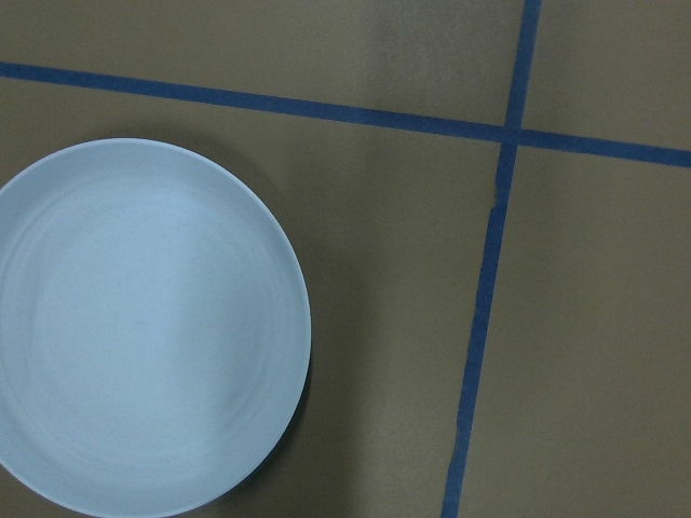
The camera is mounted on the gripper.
Relative to the camera, point 95,141 sits at a depth of 293 millimeters.
From where the picture was taken, point 390,466 is about 312 millimeters away.
Relative to the camera, point 591,133 sits at a depth of 303 millimeters.
The camera is separated from point 113,39 by 322 millimeters.
From the lens, point 401,26 is about 310 millimeters away.
The photo places point 419,450 at a depth of 311 millimeters.
The range from the camera to point 402,192 is 311 millimeters.
